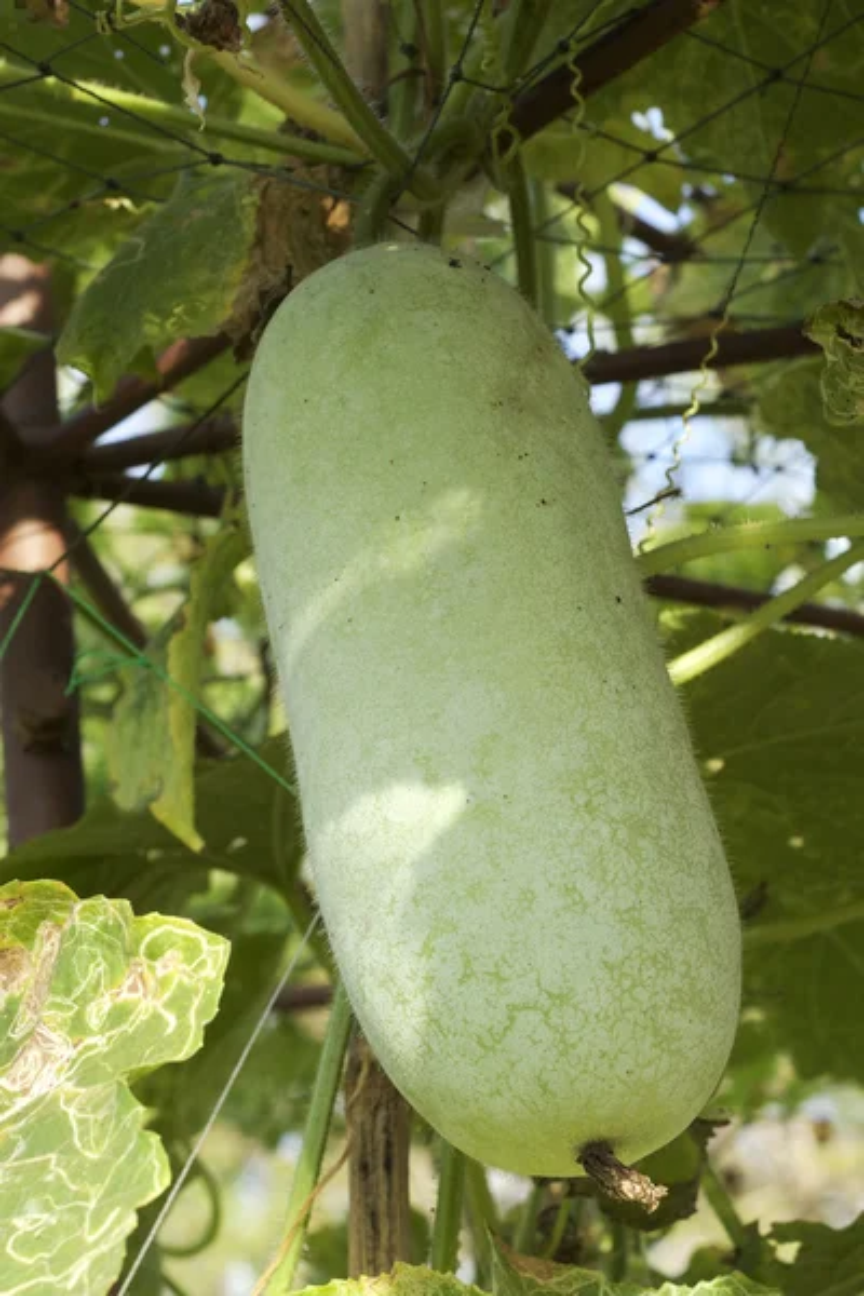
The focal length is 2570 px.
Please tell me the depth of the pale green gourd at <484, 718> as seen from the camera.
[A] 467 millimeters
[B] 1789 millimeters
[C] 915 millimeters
C
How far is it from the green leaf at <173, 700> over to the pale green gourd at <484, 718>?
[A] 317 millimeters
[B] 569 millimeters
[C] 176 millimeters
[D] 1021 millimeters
A
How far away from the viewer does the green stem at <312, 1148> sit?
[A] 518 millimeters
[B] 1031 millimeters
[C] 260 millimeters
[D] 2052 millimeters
B
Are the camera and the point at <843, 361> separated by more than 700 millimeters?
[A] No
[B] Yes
B
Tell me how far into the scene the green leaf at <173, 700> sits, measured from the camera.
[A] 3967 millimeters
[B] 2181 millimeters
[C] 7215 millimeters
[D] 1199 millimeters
D
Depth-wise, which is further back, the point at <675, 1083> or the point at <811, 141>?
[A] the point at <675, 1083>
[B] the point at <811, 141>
B
